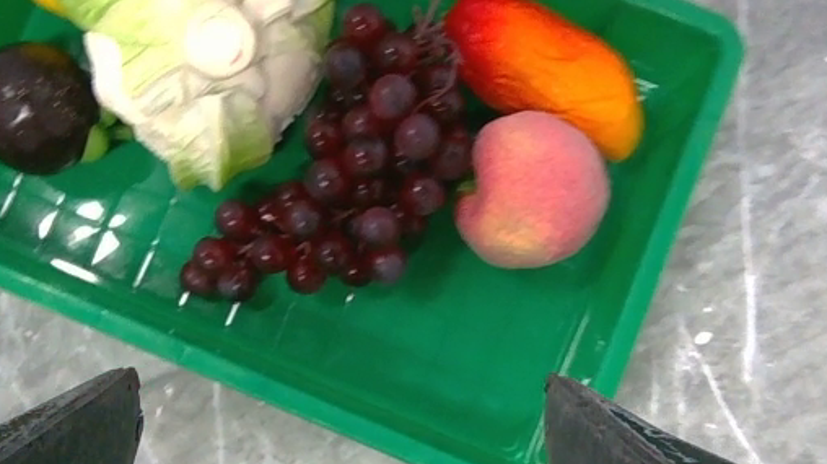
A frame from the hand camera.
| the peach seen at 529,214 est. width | 6.2 centimeters. |
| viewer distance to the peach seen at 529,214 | 31.1 centimeters. |
